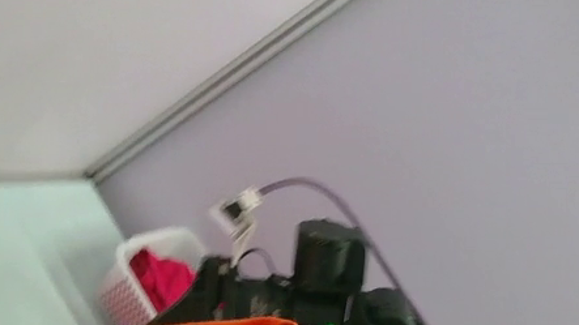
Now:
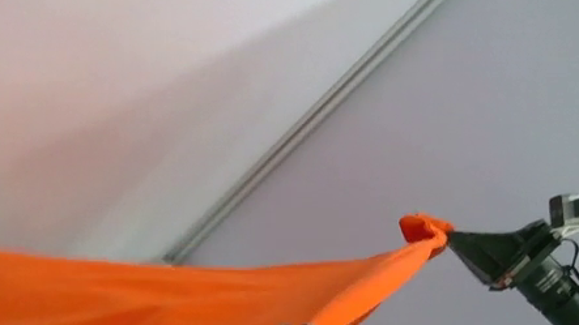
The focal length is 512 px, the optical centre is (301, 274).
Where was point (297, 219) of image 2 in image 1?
[242, 154]
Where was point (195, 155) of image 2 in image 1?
[129, 54]
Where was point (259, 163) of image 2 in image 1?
[207, 81]
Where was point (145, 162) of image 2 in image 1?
[62, 49]
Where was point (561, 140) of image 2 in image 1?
[543, 114]
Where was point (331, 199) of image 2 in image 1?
[284, 136]
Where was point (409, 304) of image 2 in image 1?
hidden
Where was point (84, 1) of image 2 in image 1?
out of view
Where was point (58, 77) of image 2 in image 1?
out of view
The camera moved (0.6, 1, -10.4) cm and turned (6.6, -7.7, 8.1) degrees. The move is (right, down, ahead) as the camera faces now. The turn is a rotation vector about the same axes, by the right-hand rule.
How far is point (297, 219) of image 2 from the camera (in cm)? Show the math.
Match in image 1: (242, 154)
Lens distortion: small
Without the rotation = (242, 154) rotated by (-6.6, 7.7, -8.1) degrees = (300, 220)
Disparity in x = 300 - 297 = 3 px, too small to triangulate
Depth by eye ≈ 105.9 cm
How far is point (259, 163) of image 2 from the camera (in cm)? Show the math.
Match in image 1: (207, 81)
Lens distortion: small
Without the rotation = (207, 81) rotated by (-6.6, 7.7, -8.1) degrees = (258, 158)
Disparity in y = 158 - 163 = -5 px, too small to triangulate
Depth by eye ≈ 103.8 cm
